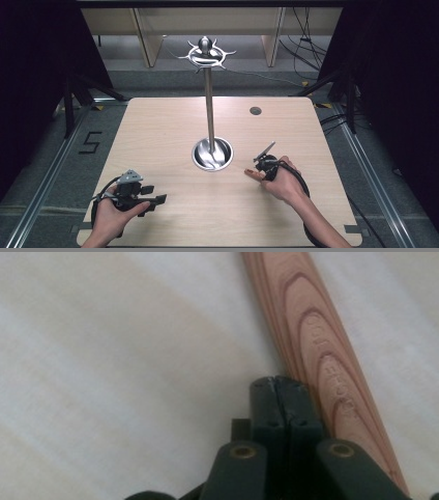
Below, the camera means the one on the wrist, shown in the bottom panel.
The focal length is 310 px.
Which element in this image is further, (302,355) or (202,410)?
(202,410)

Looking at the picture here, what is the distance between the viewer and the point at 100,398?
0.123 metres

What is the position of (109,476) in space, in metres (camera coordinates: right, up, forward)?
(-0.043, -0.040, 0.124)

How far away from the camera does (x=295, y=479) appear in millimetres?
75

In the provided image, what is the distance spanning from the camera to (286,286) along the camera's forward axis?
0.107 metres

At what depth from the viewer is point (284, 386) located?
89mm

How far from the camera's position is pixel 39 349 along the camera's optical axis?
0.405 ft

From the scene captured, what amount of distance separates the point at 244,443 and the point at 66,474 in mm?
88

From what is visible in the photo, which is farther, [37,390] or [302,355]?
[37,390]

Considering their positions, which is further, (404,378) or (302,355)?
(404,378)

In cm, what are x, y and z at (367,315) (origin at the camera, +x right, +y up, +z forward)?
(5.7, 2.3, 11.1)

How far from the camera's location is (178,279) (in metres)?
0.117

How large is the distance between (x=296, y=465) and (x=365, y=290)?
0.246ft

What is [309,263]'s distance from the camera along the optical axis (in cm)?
10.9

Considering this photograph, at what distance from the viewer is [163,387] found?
0.394 ft

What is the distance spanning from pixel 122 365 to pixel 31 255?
0.053m

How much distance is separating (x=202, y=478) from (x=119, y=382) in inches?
1.94

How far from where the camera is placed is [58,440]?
0.125 m

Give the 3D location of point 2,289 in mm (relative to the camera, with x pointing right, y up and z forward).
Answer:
(-82, 33, 123)

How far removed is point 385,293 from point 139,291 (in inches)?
3.66

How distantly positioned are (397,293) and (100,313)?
11.3cm
